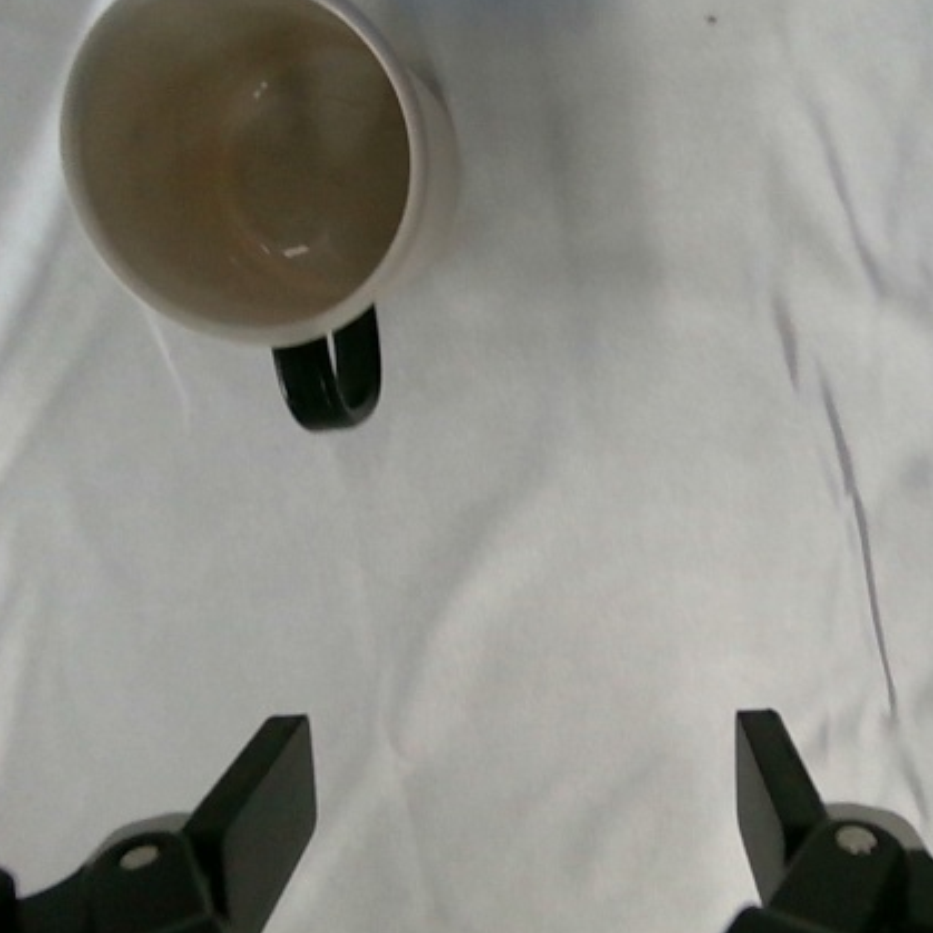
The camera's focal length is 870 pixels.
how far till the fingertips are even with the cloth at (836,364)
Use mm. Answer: 154
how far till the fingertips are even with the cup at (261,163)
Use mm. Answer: 149
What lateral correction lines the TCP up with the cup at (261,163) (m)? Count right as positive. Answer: -0.098
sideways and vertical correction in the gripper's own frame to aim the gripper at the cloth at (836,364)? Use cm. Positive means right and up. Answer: +10.4, +6.3
